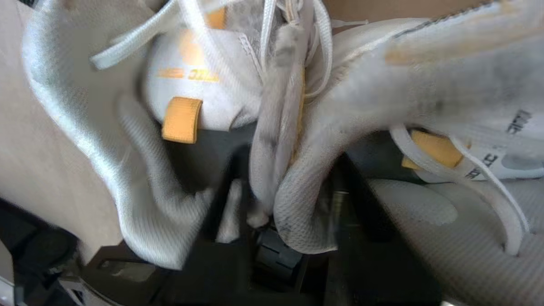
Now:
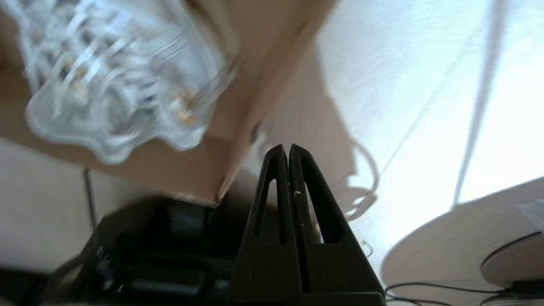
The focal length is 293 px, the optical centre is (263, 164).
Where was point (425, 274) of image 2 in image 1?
out of view
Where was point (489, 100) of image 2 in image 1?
out of view
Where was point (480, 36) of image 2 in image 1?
out of view
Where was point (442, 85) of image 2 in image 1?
out of view
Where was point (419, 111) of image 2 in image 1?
out of view
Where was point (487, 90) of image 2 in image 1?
out of view
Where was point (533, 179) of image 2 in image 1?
out of view
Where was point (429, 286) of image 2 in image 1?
out of view
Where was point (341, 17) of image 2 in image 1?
out of view
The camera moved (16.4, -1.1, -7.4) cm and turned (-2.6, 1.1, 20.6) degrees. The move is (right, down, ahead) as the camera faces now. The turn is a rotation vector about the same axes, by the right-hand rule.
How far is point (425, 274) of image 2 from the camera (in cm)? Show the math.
Same point in image 1: out of view, so can't triangulate
Estimated depth: about 71.7 cm
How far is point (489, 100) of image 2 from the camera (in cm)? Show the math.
Same point in image 1: out of view, so can't triangulate
Estimated depth: about 36.9 cm
